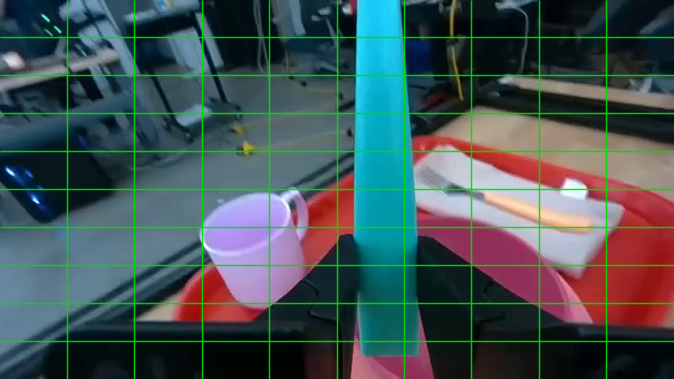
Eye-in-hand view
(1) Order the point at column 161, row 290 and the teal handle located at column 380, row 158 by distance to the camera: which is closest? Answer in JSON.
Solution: {"result": "teal handle located at column 380, row 158"}
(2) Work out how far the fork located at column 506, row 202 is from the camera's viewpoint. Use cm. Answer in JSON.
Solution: {"result_cm": 40.3}
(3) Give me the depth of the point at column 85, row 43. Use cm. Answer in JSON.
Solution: {"result_cm": 271.4}
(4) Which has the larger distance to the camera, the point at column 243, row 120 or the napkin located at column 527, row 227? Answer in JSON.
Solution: {"result": "point at column 243, row 120"}
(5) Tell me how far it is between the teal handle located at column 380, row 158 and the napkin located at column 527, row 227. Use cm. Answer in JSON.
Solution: {"result_cm": 32.8}
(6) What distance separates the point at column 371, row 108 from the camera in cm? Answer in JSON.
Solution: {"result_cm": 10.3}
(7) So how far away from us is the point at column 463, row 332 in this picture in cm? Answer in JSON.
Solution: {"result_cm": 6.6}
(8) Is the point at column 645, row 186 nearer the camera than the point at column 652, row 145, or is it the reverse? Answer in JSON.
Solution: {"result": "point at column 645, row 186"}
